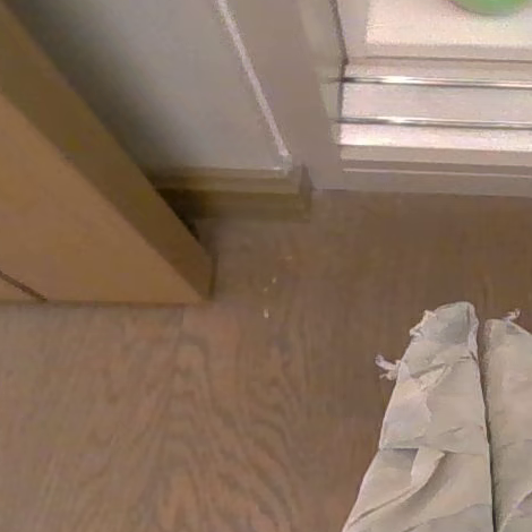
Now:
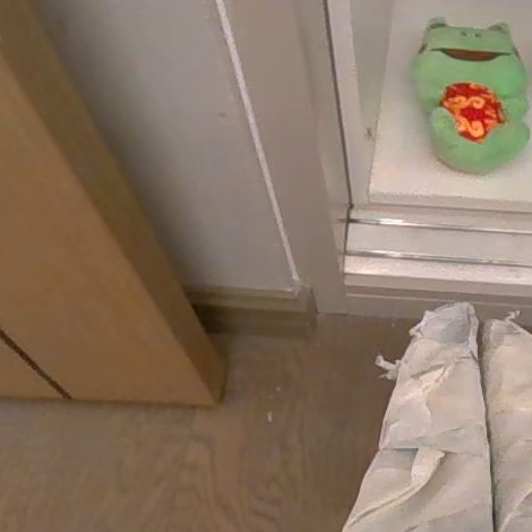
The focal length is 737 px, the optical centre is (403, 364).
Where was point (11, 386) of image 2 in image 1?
out of view
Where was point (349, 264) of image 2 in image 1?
[345, 134]
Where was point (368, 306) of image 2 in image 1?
[370, 180]
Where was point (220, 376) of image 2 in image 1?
[207, 268]
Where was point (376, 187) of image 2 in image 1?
[374, 36]
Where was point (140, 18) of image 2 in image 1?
out of view
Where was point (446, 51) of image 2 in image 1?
out of view
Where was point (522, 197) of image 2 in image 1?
out of view
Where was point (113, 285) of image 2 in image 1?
[59, 190]
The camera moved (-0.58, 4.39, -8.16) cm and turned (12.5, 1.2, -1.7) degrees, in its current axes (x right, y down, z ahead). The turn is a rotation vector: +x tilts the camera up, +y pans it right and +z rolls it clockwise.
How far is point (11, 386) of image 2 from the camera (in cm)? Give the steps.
In image 1: out of view, so can't triangulate
Depth by eye ≈ 72.0 cm
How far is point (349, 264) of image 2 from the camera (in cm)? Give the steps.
In image 1: (345, 134)
Lens distortion: small
With the camera's turn undone = (345, 134) rotated by (-12.5, -1.2, 1.7) degrees = (336, 300)
Disparity in y = 300 − 264 = 36 px
Pixels from centre = 300 − 364 = -64 px
Depth = (focal length × move down − pixels from centre × move ahead) ÷ disparity = (737 × 4.39 − (-64) × (-8.16)) ÷ 36 = (3235.43 − 522.24) ÷ 36 = 2713.19 ÷ 36 = 75.4 cm
